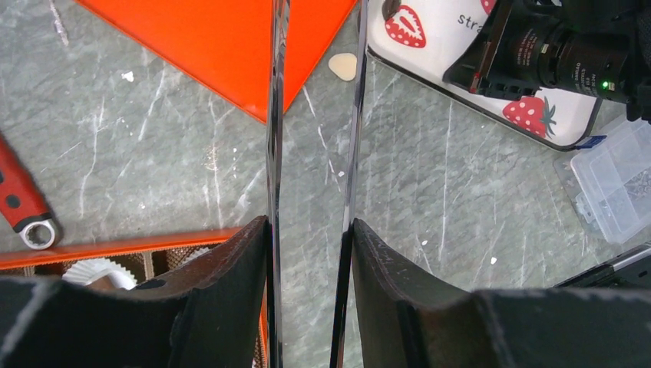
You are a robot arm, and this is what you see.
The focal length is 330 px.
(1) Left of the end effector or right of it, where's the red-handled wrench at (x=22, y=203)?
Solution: Left.
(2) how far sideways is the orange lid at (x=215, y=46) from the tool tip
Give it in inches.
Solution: 4.7 in left.
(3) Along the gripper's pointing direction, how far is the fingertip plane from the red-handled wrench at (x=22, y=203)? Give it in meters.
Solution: 0.111 m.
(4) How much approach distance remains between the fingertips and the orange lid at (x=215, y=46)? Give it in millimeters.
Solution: 273 mm.
